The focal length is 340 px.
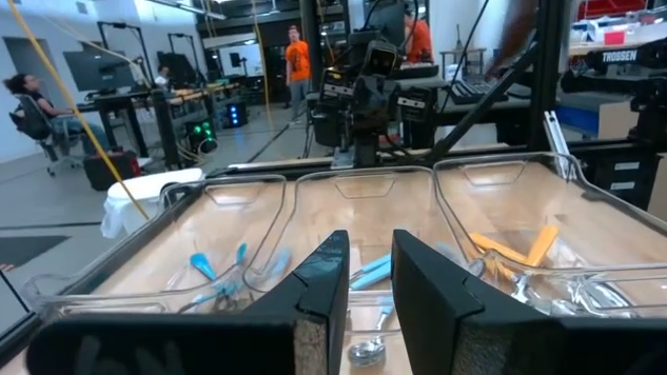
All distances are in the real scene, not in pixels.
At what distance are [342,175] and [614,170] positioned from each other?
635 millimetres

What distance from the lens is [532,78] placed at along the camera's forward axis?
675 mm

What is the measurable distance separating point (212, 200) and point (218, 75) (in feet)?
14.87

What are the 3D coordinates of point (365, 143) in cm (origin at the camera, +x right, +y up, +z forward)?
(7.0, 9.6, 75.6)

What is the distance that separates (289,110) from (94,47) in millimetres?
2194

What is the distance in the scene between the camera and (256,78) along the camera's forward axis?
4.71m

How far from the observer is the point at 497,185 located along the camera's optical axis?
0.61 metres

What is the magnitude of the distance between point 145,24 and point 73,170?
2.04m

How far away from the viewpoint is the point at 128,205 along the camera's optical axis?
151.5 centimetres

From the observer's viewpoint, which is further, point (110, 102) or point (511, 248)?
point (110, 102)

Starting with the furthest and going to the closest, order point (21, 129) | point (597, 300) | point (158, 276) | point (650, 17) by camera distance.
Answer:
point (21, 129) > point (650, 17) > point (158, 276) > point (597, 300)

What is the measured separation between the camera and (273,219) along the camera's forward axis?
0.58 metres

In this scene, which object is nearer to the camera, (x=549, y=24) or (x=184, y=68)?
(x=549, y=24)

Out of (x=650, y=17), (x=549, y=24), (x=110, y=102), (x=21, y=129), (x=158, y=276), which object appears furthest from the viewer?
(x=21, y=129)

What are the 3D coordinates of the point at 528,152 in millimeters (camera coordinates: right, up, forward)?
(414, 75, 717)

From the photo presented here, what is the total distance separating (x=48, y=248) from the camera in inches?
96.78

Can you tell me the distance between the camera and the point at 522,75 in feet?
2.24

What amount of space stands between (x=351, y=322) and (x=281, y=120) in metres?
4.29

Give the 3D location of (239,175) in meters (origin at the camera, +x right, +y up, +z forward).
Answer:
(-0.229, 0.029, 0.838)

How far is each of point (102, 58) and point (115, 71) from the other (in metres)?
0.16

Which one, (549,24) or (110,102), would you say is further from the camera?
(110,102)

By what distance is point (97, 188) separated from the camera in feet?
11.69

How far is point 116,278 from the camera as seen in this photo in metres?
0.46
